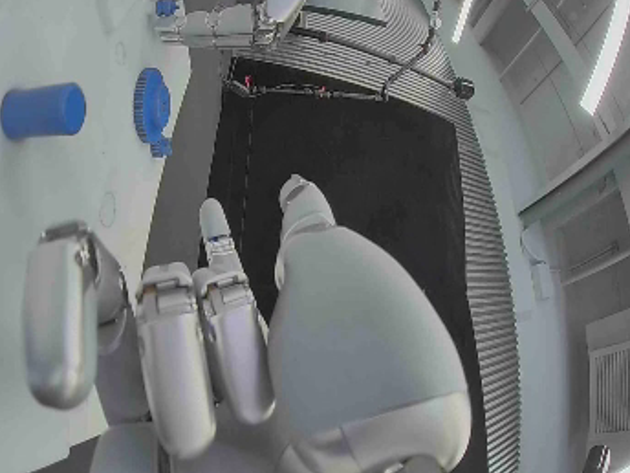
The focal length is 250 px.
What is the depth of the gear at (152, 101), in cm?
20.4
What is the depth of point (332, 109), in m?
1.121
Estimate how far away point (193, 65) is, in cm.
35.9
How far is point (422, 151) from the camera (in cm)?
122.8
